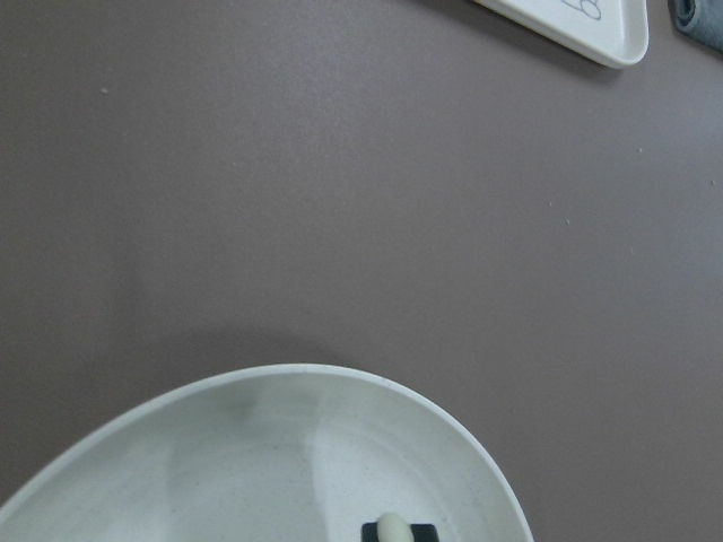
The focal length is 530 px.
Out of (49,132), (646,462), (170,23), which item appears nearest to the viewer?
(49,132)

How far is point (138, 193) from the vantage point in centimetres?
17.9

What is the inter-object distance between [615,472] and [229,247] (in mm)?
220

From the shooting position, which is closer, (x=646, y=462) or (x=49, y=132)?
(x=49, y=132)

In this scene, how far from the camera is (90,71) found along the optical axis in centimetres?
17.9

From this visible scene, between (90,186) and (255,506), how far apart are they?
0.119 meters

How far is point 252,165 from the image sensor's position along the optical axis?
7.90 inches

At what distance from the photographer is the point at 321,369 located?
17.0 centimetres

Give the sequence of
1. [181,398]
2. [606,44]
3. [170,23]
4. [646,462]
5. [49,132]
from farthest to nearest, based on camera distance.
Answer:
[606,44]
[646,462]
[170,23]
[49,132]
[181,398]

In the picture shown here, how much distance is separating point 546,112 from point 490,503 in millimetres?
205

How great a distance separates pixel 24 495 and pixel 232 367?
69 mm

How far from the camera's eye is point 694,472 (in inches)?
11.62

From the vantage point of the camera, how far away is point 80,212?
0.170m

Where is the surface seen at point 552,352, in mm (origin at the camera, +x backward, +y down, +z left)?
(-259, 39, -94)

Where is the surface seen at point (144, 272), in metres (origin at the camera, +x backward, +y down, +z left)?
(-0.176, 0.000, 0.073)

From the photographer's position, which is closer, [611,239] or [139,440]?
[139,440]

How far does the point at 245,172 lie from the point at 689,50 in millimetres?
353

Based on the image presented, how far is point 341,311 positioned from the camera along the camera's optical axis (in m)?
0.208

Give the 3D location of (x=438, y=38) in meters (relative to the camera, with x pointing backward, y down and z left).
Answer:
(-0.259, -0.116, -0.038)

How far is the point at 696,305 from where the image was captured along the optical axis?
12.75 inches

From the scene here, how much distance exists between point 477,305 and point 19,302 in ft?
0.580

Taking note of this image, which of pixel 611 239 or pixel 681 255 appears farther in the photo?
pixel 681 255

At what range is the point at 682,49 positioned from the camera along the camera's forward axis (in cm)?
37.1
